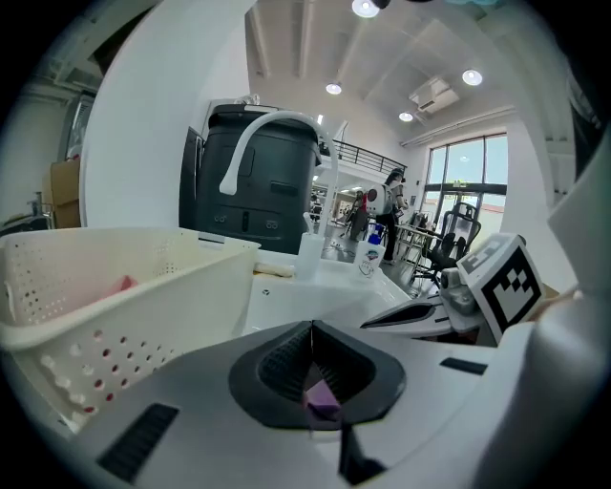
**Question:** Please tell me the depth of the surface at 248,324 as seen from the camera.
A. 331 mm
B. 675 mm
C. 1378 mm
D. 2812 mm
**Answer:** A. 331 mm

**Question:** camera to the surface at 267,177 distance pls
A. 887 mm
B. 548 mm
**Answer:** B. 548 mm

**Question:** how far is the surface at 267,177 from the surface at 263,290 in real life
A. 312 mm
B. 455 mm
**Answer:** B. 455 mm

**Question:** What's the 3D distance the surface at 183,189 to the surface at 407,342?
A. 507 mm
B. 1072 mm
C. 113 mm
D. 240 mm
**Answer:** B. 1072 mm

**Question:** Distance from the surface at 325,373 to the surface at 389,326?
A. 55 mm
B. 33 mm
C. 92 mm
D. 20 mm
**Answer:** C. 92 mm

